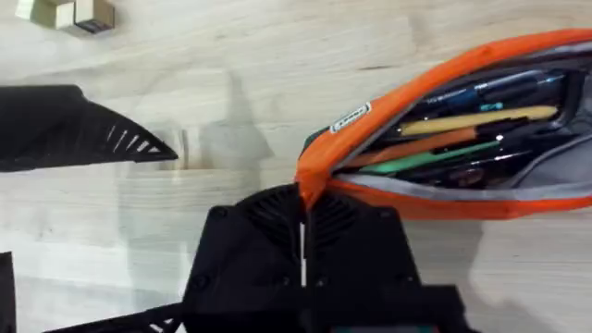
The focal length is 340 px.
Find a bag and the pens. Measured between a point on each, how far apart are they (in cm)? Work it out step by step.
Bag: at (435, 139), depth ≈ 24.5 cm
Pens: at (463, 125), depth ≈ 24.6 cm
Difference across the image ≈ 2.3 cm
Depth difference = 24.6 − 24.5 = 0.1 cm
Distance = √(difference across the image² + depth difference²) = √(2.3² + 0.1²) = 2.3 cm
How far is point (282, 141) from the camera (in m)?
0.342
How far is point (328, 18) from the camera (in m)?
0.334
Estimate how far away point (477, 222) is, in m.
0.280
